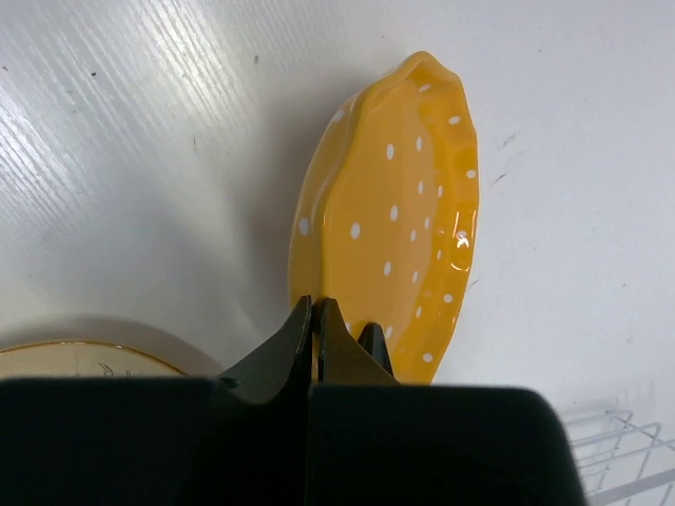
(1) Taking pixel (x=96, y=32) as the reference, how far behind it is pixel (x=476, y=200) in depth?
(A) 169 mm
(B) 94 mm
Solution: (B)
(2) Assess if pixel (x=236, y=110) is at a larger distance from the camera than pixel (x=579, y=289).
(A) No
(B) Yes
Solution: (A)
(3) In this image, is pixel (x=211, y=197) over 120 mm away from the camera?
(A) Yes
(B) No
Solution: (A)
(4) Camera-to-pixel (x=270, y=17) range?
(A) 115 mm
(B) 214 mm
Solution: (B)
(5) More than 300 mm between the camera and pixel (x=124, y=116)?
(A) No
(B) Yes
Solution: (A)
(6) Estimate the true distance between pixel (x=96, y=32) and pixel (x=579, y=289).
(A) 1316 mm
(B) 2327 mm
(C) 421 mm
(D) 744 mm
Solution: (C)
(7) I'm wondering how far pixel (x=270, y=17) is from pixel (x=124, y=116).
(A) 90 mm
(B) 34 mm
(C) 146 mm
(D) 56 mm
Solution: (A)
